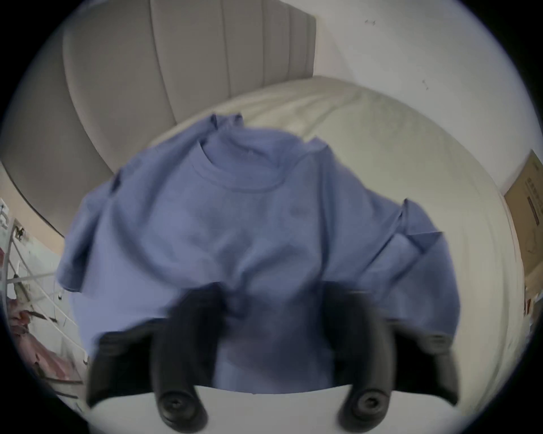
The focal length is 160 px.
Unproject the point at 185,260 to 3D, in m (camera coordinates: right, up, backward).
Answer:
(-0.088, -0.044, -0.145)

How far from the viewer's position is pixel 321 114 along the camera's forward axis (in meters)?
0.256

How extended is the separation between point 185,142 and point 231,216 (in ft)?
0.484

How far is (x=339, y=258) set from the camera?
0.148 meters

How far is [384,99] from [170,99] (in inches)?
29.26

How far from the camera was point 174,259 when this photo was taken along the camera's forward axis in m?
0.146

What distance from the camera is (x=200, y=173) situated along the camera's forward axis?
0.188m

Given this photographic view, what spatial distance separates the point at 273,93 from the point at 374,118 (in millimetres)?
252

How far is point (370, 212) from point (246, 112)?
0.263 metres

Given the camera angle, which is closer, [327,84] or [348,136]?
[348,136]

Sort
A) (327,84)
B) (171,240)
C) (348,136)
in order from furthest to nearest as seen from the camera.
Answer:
1. (327,84)
2. (348,136)
3. (171,240)

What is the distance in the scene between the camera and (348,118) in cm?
25.8

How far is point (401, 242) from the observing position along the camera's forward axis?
0.487ft

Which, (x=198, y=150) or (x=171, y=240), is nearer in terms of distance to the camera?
(x=171, y=240)

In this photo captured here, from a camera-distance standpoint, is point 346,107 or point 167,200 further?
point 346,107

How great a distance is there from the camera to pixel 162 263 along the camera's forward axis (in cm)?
14.4

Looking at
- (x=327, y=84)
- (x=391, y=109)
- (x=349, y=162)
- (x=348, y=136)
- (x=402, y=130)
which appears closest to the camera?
(x=349, y=162)

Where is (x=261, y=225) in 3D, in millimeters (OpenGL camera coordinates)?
(-10, -8, -161)

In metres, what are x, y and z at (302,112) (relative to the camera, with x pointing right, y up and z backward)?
(0.058, 0.197, -0.257)

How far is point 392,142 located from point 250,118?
265 mm

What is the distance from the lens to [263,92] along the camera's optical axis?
33.0 centimetres

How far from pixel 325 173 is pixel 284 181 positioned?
0.054 m

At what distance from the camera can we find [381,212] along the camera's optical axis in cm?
16.5
